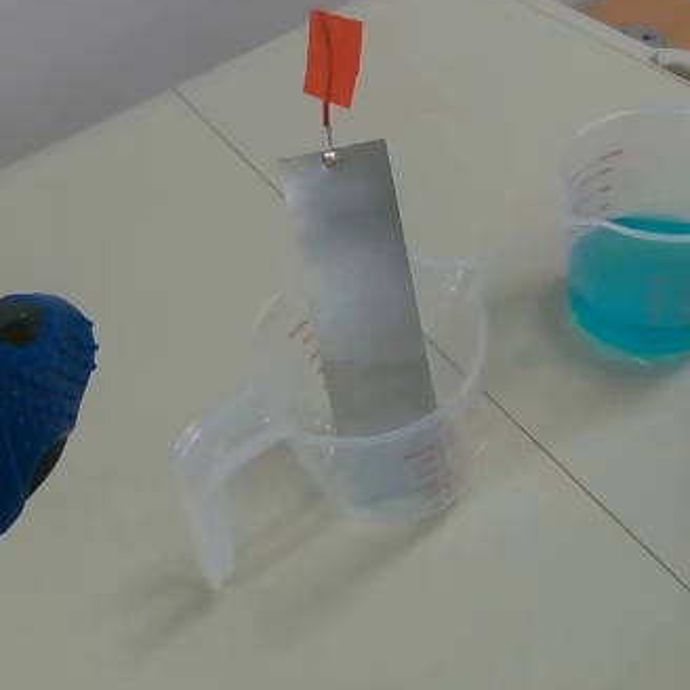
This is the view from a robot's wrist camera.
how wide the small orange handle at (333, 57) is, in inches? 0.8
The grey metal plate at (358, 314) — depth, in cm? 34.7
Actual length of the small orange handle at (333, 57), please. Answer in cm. 3.5
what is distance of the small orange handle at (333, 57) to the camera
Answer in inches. 12.2
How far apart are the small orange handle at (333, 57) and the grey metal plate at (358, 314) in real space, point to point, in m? 0.104
